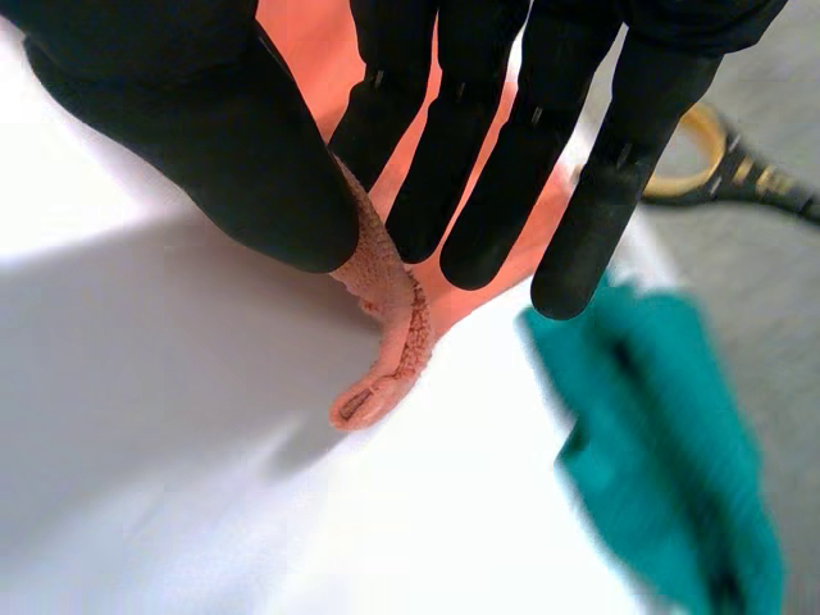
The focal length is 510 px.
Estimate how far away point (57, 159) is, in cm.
15.7
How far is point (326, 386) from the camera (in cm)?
19.2
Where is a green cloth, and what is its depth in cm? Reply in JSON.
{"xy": [659, 458], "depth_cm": 26.1}
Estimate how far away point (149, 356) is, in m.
0.15
